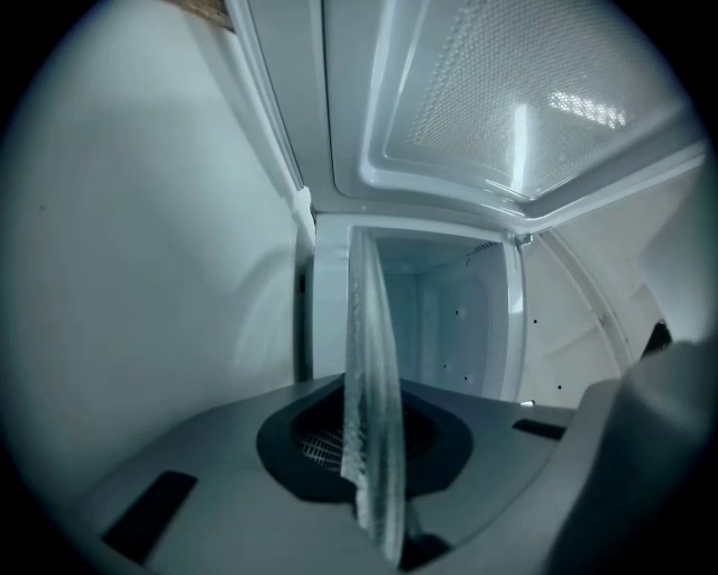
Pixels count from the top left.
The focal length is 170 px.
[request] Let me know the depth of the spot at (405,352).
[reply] Around 0.383 metres
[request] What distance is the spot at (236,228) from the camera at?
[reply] Around 0.066 metres
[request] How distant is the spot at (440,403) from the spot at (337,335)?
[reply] Around 0.085 metres
